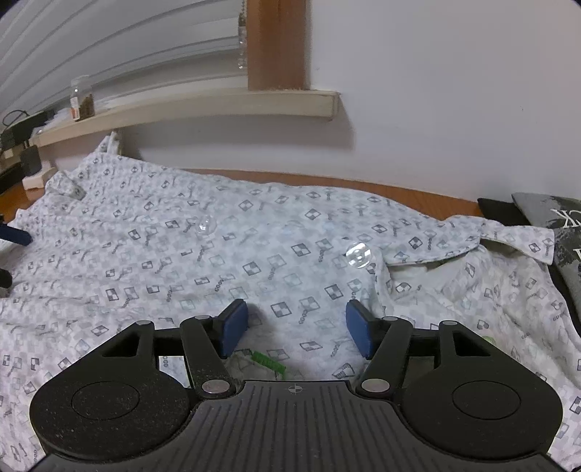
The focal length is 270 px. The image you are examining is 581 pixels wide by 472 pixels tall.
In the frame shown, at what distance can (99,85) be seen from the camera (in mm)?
391

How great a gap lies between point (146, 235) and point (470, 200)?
391 millimetres

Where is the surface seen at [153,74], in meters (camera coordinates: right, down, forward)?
(-0.276, -0.327, 0.387)

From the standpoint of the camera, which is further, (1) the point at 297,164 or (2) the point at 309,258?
(1) the point at 297,164

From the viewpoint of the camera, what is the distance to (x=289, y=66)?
0.27 m

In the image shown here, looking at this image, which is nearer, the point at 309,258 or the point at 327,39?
the point at 309,258

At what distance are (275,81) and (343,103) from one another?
3.43 inches

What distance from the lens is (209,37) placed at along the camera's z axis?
32.8cm

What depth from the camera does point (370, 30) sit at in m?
0.23

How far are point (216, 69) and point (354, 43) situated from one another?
252 mm

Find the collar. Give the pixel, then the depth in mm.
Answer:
[472,243], 163 mm

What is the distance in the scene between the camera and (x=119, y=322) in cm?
12.2

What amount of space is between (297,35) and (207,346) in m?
0.32

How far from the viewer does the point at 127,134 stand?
0.38 meters

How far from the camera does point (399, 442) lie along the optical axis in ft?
0.13

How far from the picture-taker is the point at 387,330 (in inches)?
3.68

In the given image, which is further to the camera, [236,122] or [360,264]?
[236,122]

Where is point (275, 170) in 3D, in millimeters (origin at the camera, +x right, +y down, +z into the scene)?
(-31, -106, 366)
